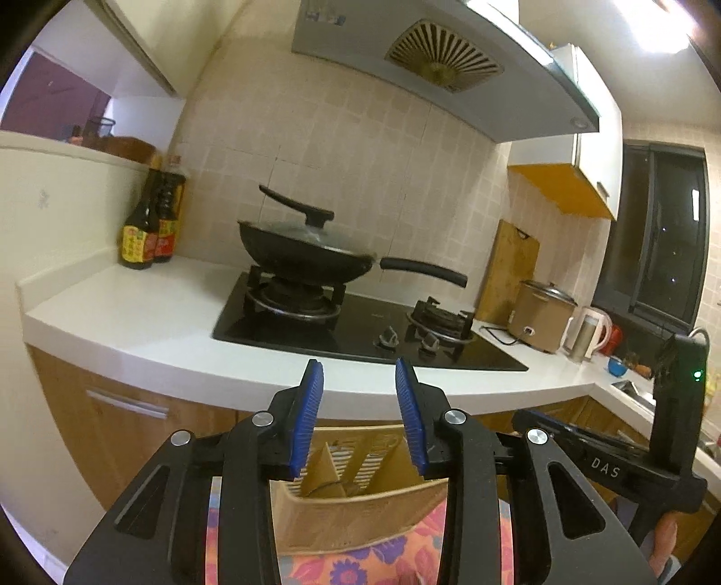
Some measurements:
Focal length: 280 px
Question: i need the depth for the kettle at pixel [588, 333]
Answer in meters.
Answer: 0.841 meters.

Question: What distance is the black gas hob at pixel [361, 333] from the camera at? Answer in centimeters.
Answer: 56.1 centimeters.

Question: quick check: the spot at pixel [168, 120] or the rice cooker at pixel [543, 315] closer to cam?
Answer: The spot at pixel [168, 120].

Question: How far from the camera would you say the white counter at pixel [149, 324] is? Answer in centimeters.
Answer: 32.8 centimeters.

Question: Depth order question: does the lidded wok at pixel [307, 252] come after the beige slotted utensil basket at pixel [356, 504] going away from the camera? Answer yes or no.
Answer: Yes.

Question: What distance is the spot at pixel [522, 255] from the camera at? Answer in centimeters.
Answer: 112.4 centimeters.

